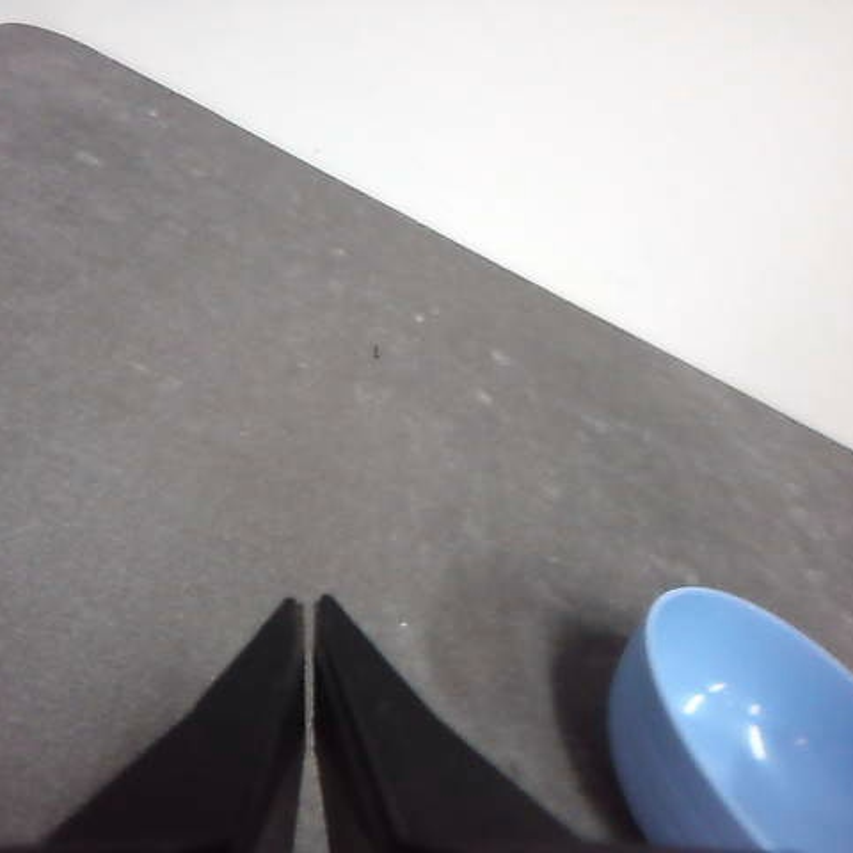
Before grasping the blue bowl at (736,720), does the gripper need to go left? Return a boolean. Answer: false
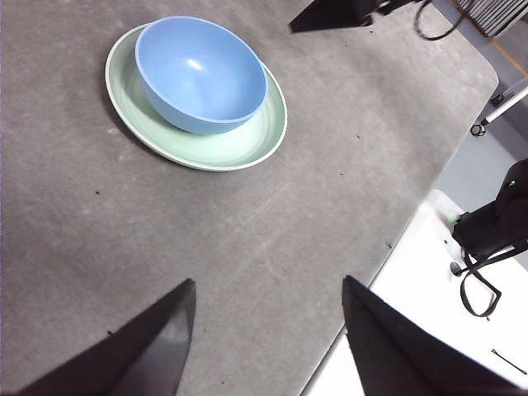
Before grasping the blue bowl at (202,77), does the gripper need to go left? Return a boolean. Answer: true
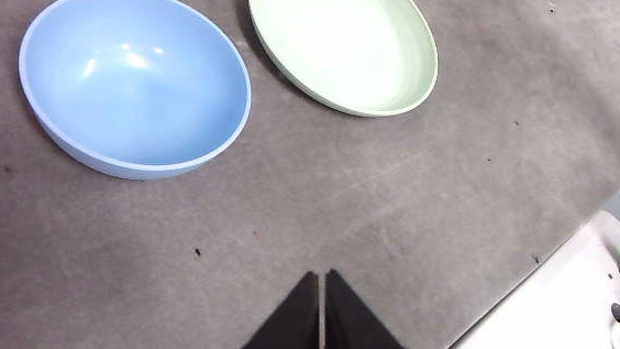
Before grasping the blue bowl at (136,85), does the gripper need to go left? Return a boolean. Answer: true
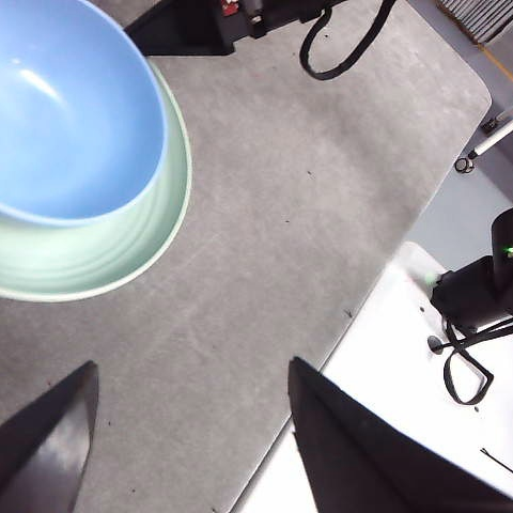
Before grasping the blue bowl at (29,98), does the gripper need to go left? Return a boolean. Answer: true
